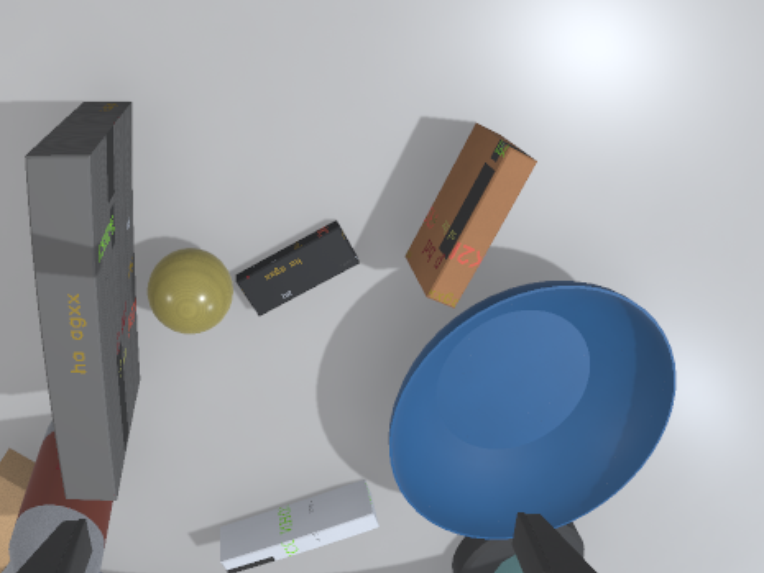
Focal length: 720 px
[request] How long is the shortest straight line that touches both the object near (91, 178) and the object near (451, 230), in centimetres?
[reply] 13
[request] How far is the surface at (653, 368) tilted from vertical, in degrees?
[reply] 30
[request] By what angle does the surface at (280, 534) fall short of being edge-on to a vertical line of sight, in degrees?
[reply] 1
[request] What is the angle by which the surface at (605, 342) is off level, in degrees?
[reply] 38
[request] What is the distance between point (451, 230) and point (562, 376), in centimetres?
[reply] 13
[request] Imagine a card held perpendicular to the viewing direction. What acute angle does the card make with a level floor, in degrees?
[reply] 27
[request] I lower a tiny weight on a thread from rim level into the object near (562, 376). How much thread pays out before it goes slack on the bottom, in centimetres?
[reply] 4
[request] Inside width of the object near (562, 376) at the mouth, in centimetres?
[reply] 15
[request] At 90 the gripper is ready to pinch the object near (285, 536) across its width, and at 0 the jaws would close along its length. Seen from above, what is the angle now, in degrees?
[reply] 20
